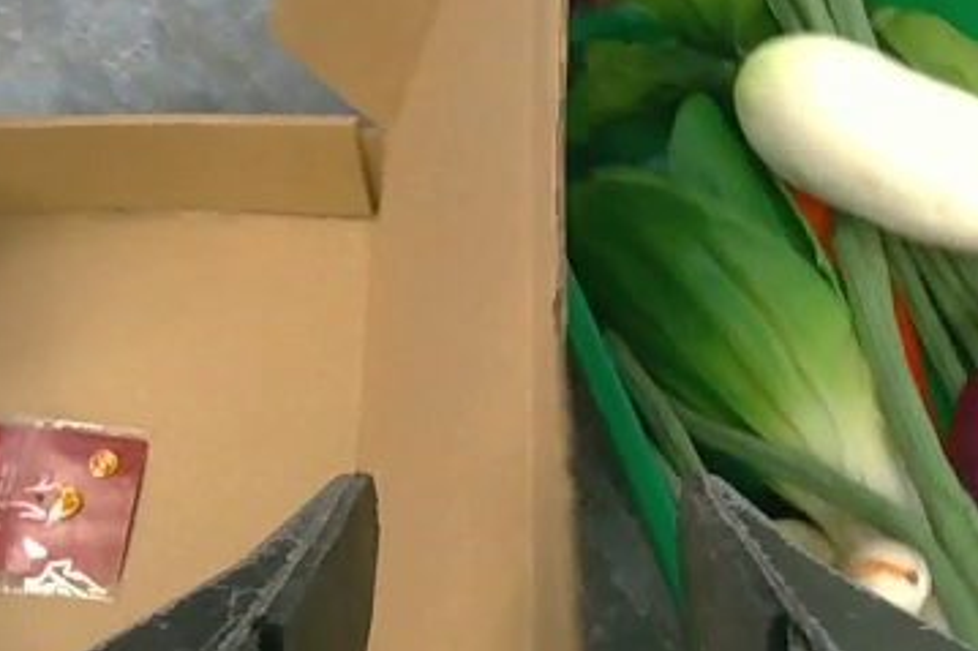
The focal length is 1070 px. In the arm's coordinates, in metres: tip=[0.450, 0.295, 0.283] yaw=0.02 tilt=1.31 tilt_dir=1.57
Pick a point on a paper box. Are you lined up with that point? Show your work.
Paper box: pixel (306, 300)
Going straight down, the gripper lands at: (519, 525)
Error right in the image ≈ -0.074 m
Error up in the image ≈ 0.165 m
Image right, in the arm's axes = (cos(yaw), sin(yaw)) = (cos(0.02), sin(0.02)) = (1.000, 0.020)
Image up, in the arm's axes = (-sin(yaw), cos(yaw)) = (-0.020, 1.000)
Move = error right · image right + error up · image up = -0.074 · (1.000, 0.020) + 0.165 · (-0.020, 1.000) = (-0.077, 0.164) m
Target = tip + move = (0.450, 0.295) + (-0.077, 0.164) = (0.373, 0.459) m
Length of the move = √((-0.077)² + 0.164²) = 0.181 m
Lined up (within 0.02 m)? 0.181 ≥ 0.02, so no
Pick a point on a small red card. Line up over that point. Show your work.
Small red card: pixel (44, 505)
Going straight down, the gripper lands at: (519, 525)
Error right in the image ≈ -0.166 m
Error up in the image ≈ 0.078 m
Image right, in the arm's axes = (cos(yaw), sin(yaw)) = (cos(0.02), sin(0.02)) = (1.000, 0.020)
Image up, in the arm's axes = (-sin(yaw), cos(yaw)) = (-0.020, 1.000)
Move = error right · image right + error up · image up = -0.166 · (1.000, 0.020) + 0.078 · (-0.020, 1.000) = (-0.168, 0.075) m
Target = tip + move = (0.450, 0.295) + (-0.168, 0.075) = (0.282, 0.370) m
Length of the move = √((-0.168)² + 0.075²) = 0.184 m
Lined up before the move (within 0.02 m)? 0.184 ≥ 0.02, so no
